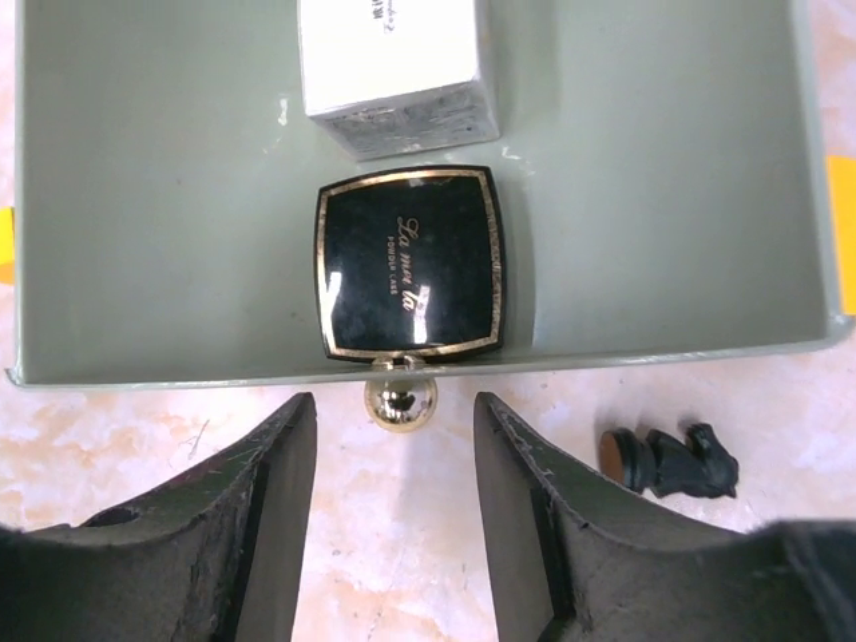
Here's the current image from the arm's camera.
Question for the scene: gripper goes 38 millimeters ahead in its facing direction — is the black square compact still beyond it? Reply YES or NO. YES
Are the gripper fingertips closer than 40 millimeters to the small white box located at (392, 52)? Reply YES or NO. NO
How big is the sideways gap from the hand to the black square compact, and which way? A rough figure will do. right 3 millimeters
